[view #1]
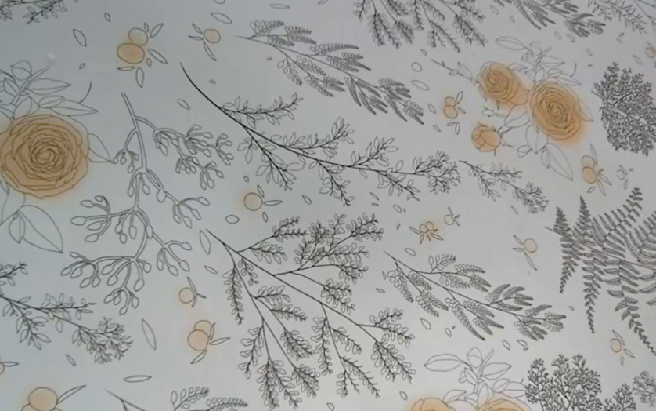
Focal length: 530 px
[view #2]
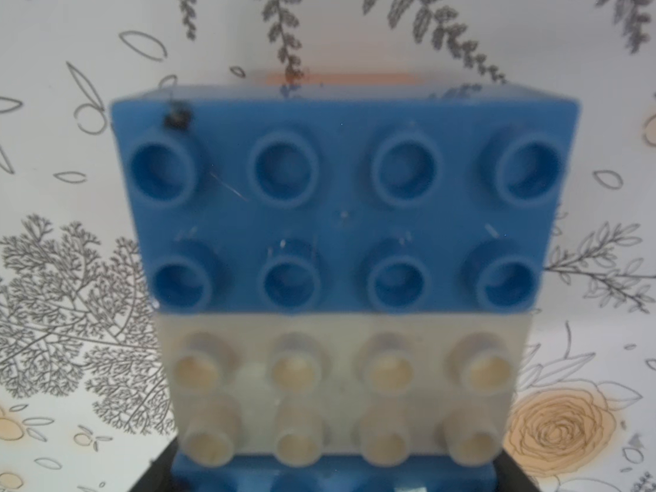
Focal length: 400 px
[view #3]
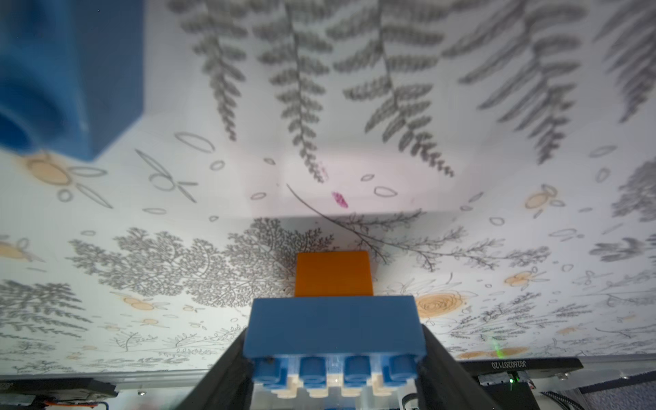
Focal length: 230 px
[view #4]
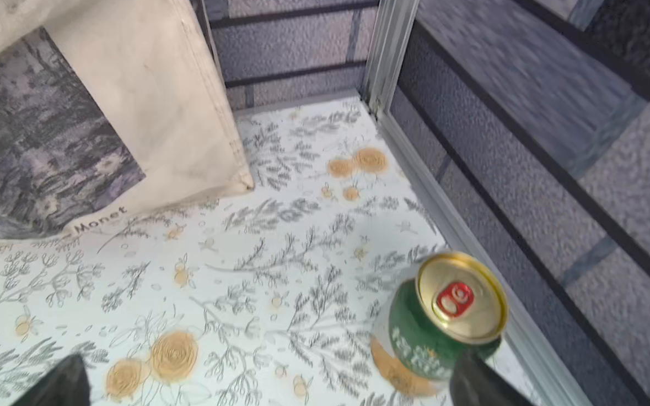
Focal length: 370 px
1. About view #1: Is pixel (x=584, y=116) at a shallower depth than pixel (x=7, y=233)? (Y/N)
N.
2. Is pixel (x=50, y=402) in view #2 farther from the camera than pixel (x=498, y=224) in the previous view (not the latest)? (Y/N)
Y.
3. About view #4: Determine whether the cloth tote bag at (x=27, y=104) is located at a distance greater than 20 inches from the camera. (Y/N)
N.
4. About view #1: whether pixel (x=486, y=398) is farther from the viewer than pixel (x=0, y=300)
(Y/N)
Y.
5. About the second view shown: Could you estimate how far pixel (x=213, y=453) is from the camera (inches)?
2.9 inches.
